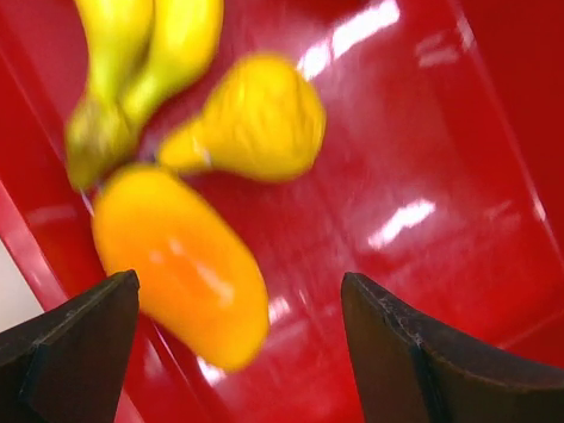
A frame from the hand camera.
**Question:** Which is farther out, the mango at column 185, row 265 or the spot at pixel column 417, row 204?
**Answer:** spot at pixel column 417, row 204

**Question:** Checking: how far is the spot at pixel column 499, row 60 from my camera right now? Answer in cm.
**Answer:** 27.9

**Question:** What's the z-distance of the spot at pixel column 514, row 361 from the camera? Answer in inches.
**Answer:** 3.1

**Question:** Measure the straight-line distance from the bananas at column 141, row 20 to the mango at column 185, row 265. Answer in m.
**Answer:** 0.111

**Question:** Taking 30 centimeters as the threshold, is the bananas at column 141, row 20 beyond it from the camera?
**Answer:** Nope.

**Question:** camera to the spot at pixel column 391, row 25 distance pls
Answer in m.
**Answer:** 0.282

